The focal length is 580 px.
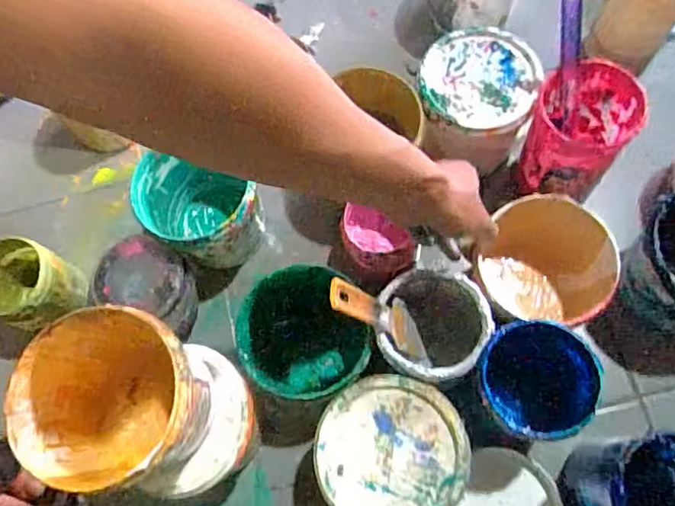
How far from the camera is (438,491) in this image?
1.548 feet

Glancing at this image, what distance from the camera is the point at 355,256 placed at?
23.01 inches

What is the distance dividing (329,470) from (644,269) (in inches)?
14.27

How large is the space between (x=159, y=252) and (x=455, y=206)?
13.10 inches

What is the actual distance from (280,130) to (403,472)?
0.33 meters

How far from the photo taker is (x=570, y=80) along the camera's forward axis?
55.3 cm

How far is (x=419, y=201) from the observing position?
1.408 feet

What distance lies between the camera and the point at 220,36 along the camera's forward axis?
23.6cm

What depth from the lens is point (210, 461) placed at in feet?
1.62

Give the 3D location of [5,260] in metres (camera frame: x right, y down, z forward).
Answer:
(-0.371, 0.008, 0.644)

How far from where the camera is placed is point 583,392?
0.45 metres

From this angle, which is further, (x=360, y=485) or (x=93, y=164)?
(x=93, y=164)

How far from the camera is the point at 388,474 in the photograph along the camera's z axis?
1.580 feet

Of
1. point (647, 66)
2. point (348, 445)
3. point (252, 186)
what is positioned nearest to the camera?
point (348, 445)

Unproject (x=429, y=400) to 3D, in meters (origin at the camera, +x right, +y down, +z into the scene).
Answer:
(0.079, 0.127, 0.494)

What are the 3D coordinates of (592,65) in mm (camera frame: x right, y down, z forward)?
(243, -179, 549)

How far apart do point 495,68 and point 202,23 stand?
0.44 m

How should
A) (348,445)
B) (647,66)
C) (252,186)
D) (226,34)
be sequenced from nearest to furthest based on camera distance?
(226,34) → (348,445) → (252,186) → (647,66)

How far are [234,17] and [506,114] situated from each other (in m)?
0.40

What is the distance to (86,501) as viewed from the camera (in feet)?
1.99

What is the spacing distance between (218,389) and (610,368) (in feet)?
1.31

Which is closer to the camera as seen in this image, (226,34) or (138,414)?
(226,34)

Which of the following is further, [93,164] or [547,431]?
[93,164]
